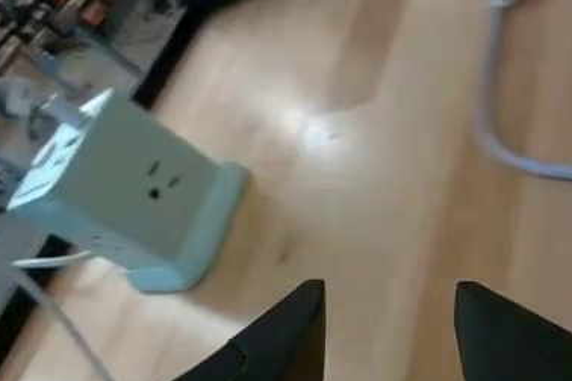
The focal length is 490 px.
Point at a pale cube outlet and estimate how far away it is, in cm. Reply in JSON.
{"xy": [126, 195], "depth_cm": 24.6}
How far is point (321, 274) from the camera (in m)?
0.213
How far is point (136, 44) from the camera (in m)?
4.108
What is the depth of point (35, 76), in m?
3.807
